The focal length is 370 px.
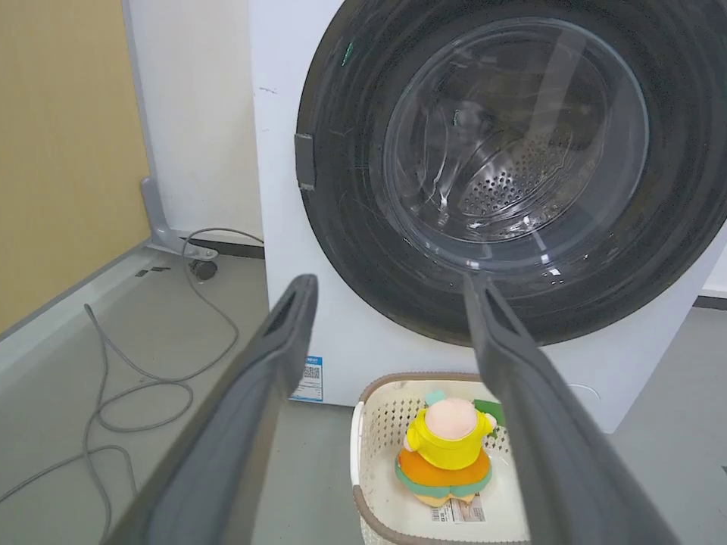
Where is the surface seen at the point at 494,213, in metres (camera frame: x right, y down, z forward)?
(0.176, -0.080, 0.487)

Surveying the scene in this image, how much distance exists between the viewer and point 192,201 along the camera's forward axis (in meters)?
1.107

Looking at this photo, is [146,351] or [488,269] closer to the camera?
[488,269]

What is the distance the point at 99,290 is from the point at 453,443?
946 mm

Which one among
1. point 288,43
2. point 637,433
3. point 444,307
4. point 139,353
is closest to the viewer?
point 288,43

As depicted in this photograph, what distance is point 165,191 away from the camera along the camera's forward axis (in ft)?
3.614

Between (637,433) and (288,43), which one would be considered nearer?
(288,43)

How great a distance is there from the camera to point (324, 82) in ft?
1.229

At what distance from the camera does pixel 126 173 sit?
0.966 metres

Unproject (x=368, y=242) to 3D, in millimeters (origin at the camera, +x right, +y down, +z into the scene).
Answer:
(6, -37, 465)

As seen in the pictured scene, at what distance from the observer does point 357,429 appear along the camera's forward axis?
18.11 inches

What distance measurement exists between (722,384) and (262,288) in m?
1.144

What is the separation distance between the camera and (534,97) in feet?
1.319

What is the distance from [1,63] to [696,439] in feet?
4.680

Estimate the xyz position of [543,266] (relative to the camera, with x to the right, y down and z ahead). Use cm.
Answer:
(24.5, -0.8, 48.6)

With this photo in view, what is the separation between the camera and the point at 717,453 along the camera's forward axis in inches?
23.97

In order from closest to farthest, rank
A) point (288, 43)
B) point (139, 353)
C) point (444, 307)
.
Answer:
point (288, 43) < point (444, 307) < point (139, 353)

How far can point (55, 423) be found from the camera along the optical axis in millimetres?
666

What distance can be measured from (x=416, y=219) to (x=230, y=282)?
2.342ft

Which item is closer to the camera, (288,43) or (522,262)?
(288,43)

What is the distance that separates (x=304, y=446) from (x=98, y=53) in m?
0.921

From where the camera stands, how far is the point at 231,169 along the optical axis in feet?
3.425

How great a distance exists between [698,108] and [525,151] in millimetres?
177
